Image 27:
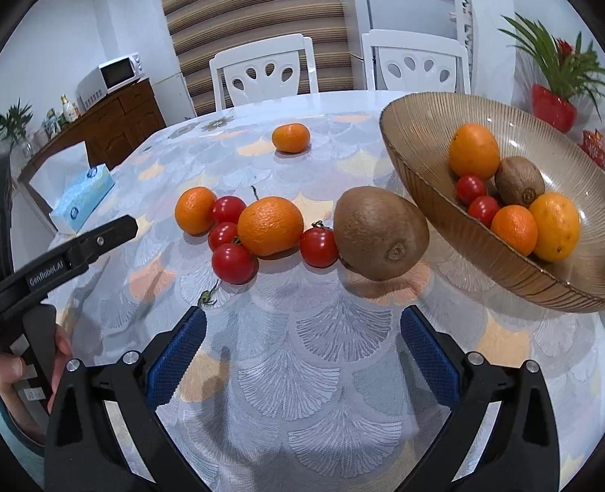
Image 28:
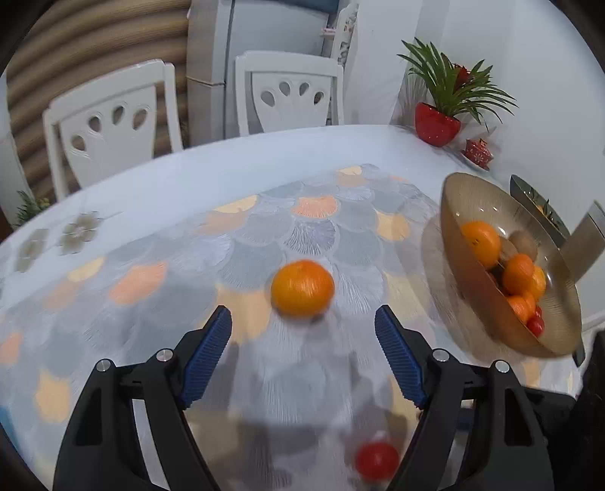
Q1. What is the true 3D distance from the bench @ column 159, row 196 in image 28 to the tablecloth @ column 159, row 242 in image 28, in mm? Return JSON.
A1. {"estimate_mm": 91}

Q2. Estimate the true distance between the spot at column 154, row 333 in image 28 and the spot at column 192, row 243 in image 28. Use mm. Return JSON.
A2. {"estimate_mm": 90}

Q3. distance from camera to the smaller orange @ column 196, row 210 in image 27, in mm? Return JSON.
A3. {"estimate_mm": 183}

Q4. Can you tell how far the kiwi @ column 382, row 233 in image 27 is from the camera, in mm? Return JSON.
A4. {"estimate_mm": 118}

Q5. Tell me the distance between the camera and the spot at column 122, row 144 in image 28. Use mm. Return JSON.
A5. {"estimate_mm": 386}

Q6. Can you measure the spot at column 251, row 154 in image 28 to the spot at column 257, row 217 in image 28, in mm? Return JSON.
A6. {"estimate_mm": 170}

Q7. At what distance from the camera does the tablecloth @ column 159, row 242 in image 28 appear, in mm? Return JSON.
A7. {"estimate_mm": 201}

